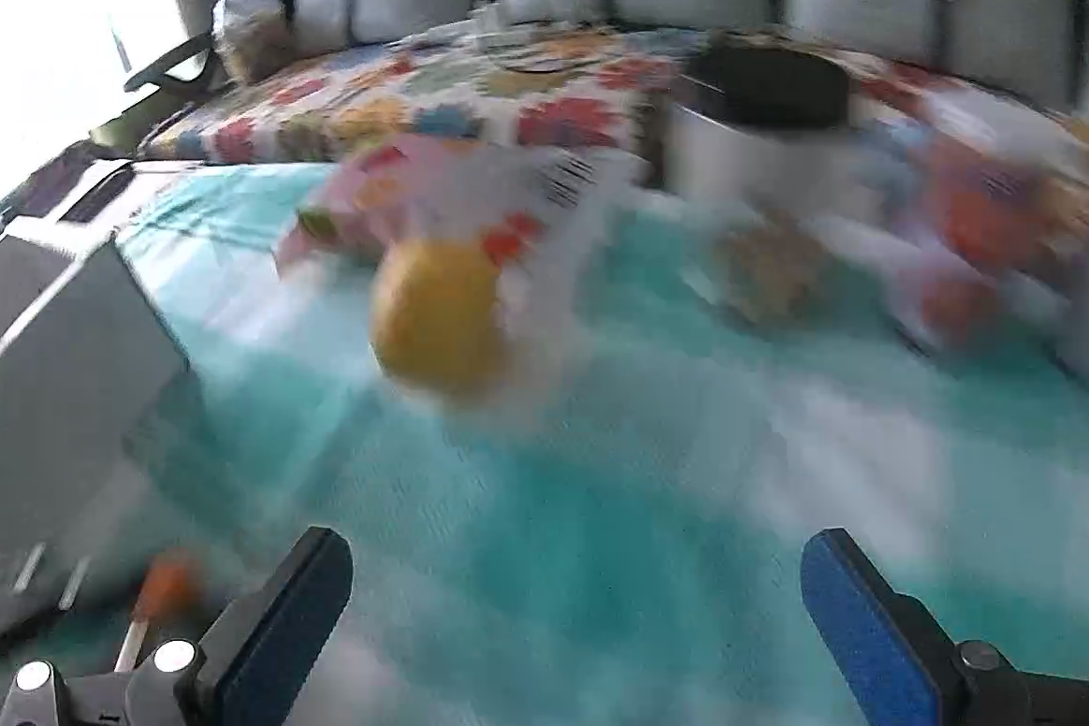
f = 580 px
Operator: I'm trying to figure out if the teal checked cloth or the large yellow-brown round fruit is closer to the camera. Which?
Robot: the teal checked cloth
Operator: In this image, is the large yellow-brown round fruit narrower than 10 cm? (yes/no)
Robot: yes
